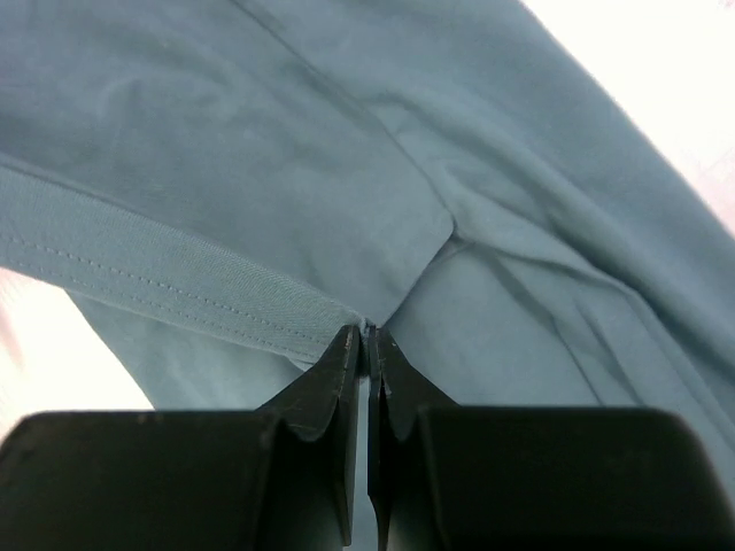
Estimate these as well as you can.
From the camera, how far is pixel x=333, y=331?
6.4 in.

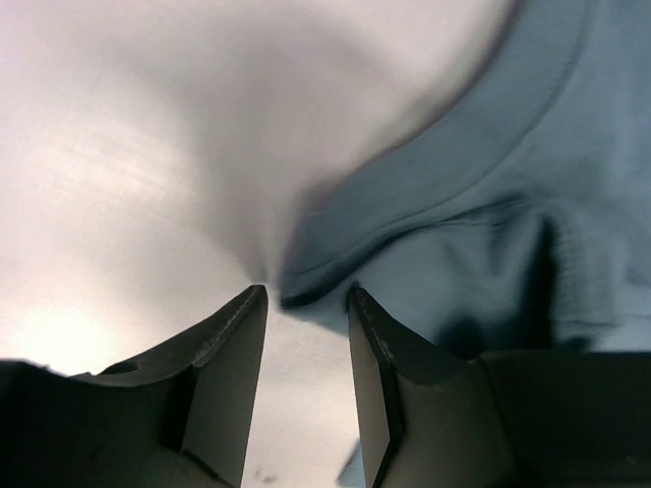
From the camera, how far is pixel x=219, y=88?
4.5 in.

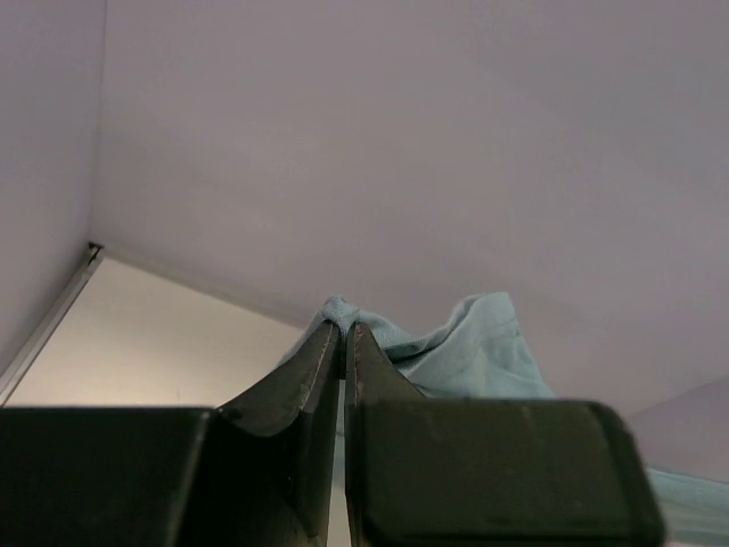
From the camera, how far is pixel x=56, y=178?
21.0 in.

